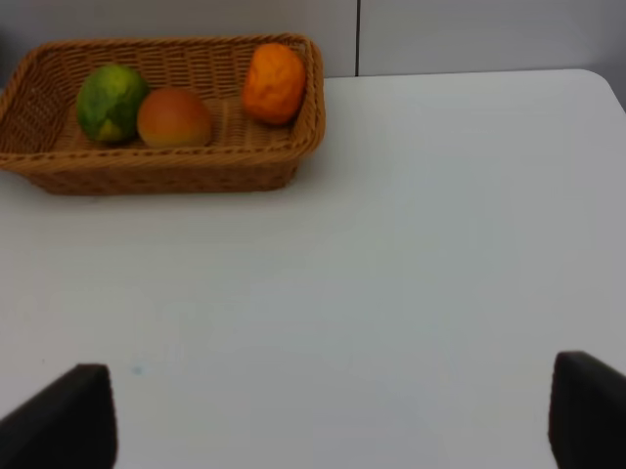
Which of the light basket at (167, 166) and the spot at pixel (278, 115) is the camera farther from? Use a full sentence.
As for the light basket at (167, 166) and the spot at pixel (278, 115), the farther away is the spot at pixel (278, 115).
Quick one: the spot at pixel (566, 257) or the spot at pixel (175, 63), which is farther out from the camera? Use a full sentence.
Out of the spot at pixel (175, 63) and the spot at pixel (566, 257), the one further from the camera is the spot at pixel (175, 63).
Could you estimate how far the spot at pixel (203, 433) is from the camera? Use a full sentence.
Along the camera's viewing axis, the spot at pixel (203, 433) is 0.391 metres out.
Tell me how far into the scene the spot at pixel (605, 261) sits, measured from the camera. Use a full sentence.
The image puts the spot at pixel (605, 261) at a depth of 0.471 metres.
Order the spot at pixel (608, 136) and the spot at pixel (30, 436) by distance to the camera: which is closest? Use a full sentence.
Of the spot at pixel (608, 136) and the spot at pixel (30, 436), the lower depth value goes to the spot at pixel (30, 436).
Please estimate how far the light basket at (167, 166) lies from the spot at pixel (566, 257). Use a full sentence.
The spot at pixel (566, 257) lies at a distance from the light basket at (167, 166) of about 0.332 metres.
